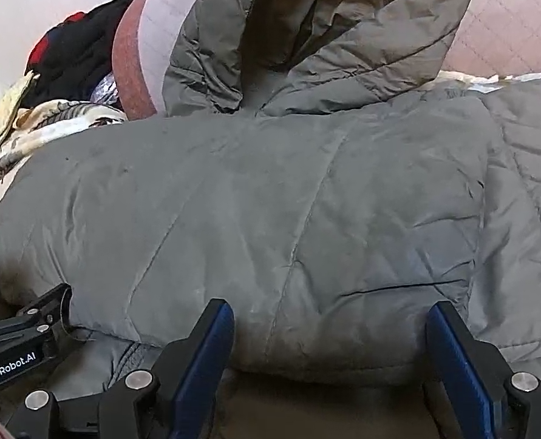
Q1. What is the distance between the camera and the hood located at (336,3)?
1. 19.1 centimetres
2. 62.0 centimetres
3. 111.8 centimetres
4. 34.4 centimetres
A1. 4

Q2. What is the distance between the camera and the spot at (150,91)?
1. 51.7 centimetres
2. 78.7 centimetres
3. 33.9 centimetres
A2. 1

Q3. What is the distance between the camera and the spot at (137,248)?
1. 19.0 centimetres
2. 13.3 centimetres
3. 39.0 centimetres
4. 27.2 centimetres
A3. 1

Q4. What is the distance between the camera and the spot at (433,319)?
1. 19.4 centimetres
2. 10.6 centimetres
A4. 2

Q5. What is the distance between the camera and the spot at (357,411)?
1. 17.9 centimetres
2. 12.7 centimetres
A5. 2

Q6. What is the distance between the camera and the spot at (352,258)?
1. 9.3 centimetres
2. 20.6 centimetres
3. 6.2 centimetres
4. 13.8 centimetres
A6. 4

